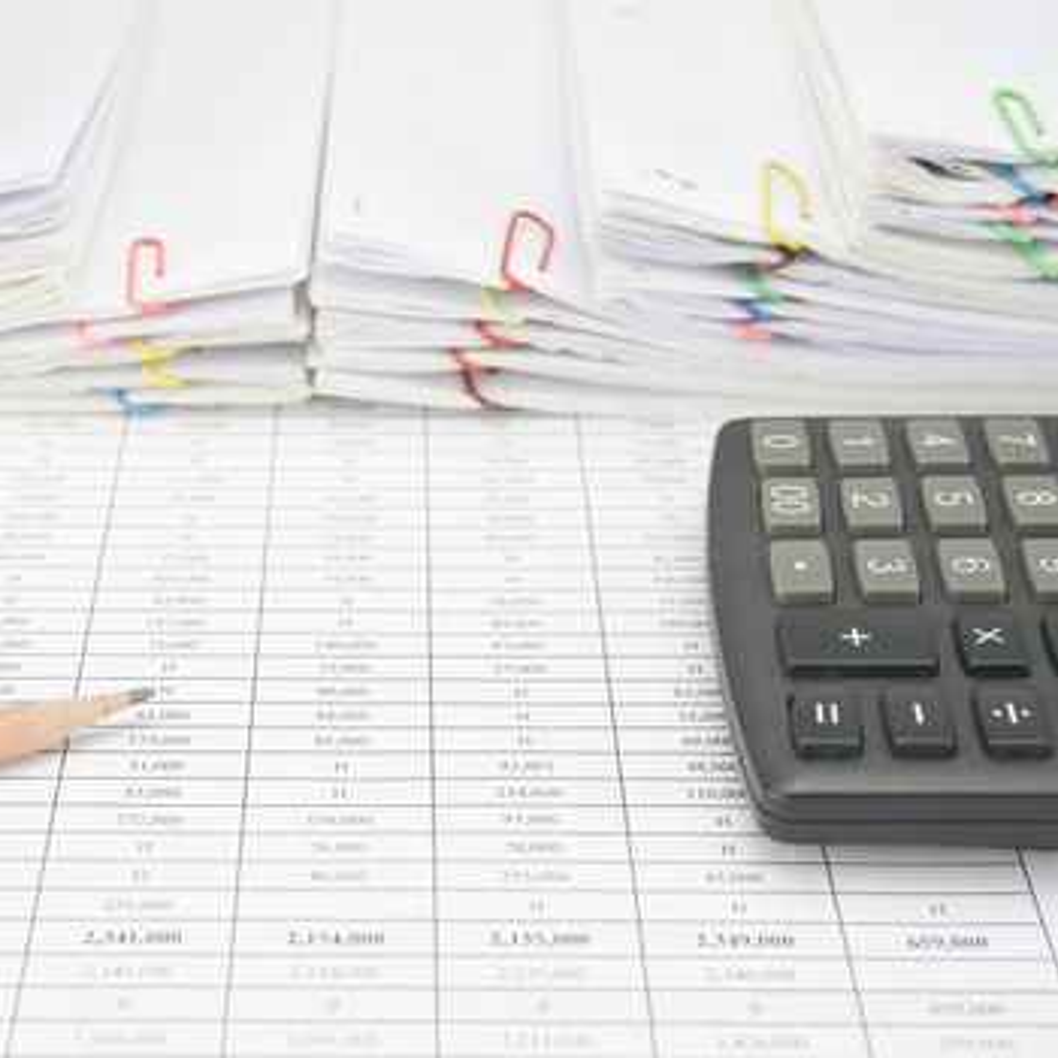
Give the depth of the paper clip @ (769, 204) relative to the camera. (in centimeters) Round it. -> About 66 cm
